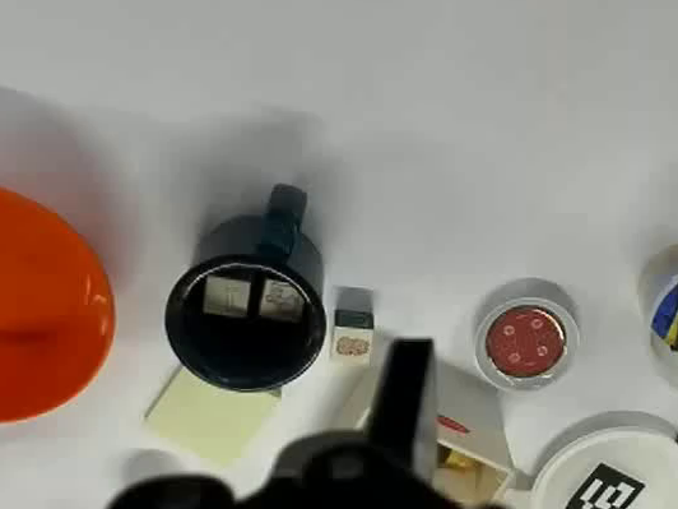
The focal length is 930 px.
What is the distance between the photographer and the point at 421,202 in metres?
0.711

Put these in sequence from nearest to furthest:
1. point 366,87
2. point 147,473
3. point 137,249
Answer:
point 366,87 < point 137,249 < point 147,473

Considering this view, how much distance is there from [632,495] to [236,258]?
429 mm

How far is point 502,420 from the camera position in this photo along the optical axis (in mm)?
782

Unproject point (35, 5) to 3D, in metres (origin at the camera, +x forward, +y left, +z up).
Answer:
(0.666, 0.196, 0.165)

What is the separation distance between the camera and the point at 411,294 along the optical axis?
738 mm

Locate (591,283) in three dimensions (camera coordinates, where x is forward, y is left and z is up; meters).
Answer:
(0.731, -0.203, -0.024)

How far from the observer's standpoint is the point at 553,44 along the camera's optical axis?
66.1 centimetres

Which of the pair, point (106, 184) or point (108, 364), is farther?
point (108, 364)

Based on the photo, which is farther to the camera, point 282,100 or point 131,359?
point 131,359

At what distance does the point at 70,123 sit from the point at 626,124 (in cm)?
39.9

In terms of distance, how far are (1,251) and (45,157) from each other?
0.074 m

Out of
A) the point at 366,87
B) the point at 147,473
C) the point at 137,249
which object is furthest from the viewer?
the point at 147,473

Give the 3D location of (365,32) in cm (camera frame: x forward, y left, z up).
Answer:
(66.5, -2.0, 15.6)

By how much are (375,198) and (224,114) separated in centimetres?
12.3

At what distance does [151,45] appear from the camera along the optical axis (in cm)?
67.4

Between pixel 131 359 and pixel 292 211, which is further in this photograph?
pixel 131 359

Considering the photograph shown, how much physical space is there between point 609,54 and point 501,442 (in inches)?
12.59

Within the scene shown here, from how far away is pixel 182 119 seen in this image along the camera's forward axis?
0.692 m

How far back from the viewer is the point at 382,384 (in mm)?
142

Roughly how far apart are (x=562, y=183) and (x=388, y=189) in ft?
0.438

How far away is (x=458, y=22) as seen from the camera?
659 millimetres

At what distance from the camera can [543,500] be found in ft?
2.644
